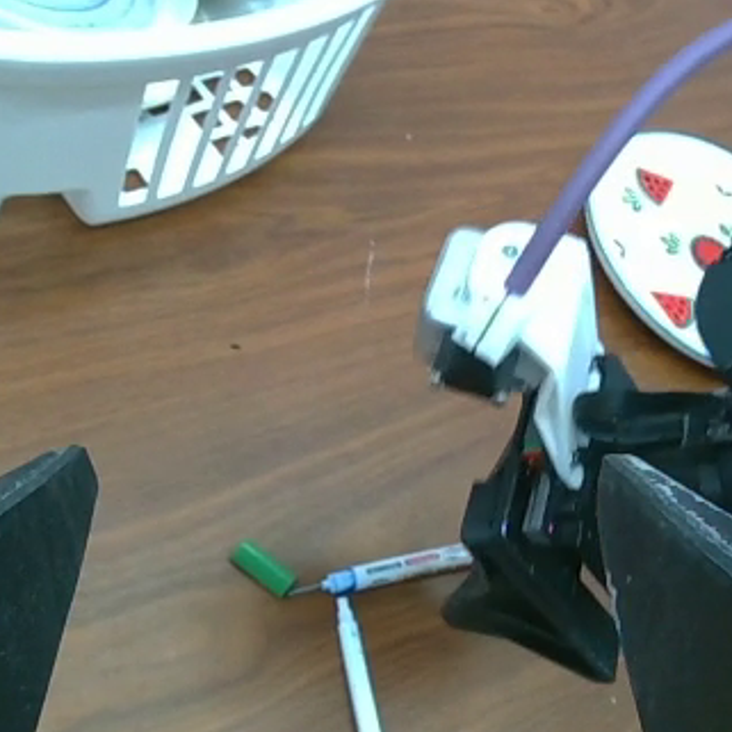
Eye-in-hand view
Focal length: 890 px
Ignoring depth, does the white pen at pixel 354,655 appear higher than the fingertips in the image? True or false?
False
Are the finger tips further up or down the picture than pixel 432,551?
Up
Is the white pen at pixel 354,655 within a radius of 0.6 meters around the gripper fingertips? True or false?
True
